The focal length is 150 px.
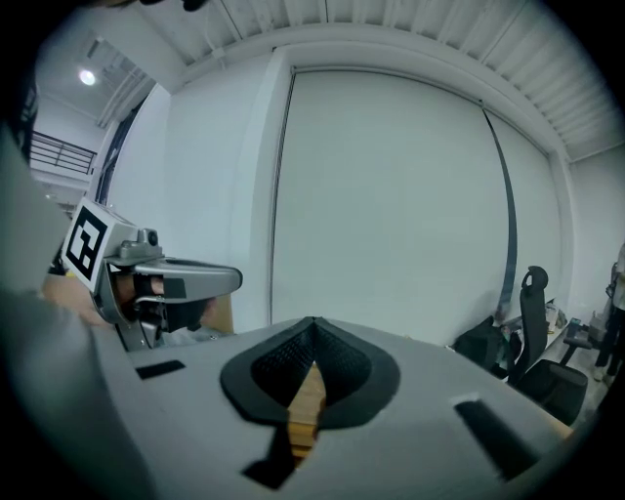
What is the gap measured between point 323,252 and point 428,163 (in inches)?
32.48

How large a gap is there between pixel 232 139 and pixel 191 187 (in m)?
0.347

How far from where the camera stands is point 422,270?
2.298ft

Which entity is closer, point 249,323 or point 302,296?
point 249,323

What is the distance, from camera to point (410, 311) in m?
0.701

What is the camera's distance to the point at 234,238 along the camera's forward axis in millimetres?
571

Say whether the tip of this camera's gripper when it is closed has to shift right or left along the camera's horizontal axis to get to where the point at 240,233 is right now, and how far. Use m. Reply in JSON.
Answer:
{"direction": "left", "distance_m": 0.292}

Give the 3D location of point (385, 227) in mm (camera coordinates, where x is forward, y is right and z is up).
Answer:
(714, 365, 91)

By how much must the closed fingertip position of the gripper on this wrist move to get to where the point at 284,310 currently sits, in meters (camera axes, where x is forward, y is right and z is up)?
(0.613, -0.144, -0.284)

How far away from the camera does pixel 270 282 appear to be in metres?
0.720

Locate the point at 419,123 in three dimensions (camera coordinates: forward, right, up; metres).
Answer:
(0.688, 0.697, 0.804)

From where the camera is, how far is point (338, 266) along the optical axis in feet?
2.372

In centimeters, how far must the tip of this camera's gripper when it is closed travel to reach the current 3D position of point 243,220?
56.1

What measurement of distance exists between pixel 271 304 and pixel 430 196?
3.450ft

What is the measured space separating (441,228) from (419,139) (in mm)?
571

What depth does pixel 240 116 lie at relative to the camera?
623mm

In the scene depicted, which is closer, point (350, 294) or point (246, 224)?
point (246, 224)

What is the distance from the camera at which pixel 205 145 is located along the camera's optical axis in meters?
0.645

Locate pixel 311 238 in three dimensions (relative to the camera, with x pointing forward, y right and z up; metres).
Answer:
(0.730, -0.015, 0.030)

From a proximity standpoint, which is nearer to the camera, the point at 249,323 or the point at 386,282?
the point at 249,323

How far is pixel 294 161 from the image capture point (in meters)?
0.740

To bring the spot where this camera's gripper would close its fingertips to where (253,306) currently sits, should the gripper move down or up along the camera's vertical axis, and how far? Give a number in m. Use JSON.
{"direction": "down", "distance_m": 0.217}

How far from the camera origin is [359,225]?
721 millimetres

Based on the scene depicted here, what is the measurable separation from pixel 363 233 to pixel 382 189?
0.259 metres

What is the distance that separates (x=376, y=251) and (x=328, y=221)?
28.7cm
